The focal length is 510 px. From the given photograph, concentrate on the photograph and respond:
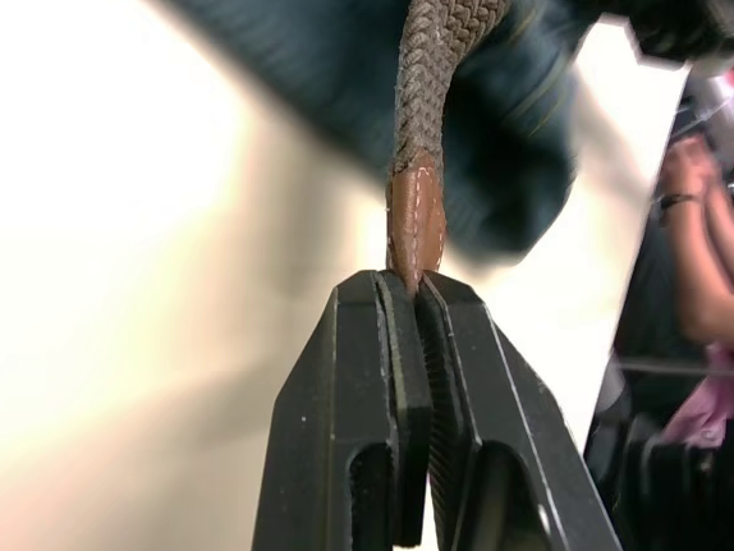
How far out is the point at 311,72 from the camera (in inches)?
6.08

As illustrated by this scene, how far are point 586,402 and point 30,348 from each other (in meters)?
0.197

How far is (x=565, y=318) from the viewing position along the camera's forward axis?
8.52 inches

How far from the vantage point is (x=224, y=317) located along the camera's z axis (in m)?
0.118

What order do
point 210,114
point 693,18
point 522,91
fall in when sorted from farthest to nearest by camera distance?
point 693,18
point 522,91
point 210,114

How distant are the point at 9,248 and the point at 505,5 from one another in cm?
13.3

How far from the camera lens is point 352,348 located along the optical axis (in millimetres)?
67

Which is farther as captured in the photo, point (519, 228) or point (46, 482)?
point (519, 228)

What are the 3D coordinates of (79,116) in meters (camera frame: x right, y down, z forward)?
(-0.063, -0.035, 0.109)

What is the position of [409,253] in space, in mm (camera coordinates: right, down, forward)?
(7, -4, 88)

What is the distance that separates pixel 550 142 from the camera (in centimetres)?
18.8

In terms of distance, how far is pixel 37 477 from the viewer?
88mm

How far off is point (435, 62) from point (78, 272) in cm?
8.8

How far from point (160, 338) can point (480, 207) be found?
0.410ft

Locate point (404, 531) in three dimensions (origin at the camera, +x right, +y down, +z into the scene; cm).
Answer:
(0.5, 3.3, 6.5)

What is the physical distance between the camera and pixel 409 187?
9.2 cm

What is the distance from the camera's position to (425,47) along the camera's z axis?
0.112m

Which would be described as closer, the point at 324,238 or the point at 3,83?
the point at 3,83

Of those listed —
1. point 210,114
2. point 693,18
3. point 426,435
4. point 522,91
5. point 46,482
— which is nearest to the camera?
point 426,435

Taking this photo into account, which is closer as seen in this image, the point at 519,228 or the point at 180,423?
the point at 180,423

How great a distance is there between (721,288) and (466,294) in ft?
3.347

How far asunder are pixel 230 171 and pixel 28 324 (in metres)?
0.058

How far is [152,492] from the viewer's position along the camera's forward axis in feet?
0.323
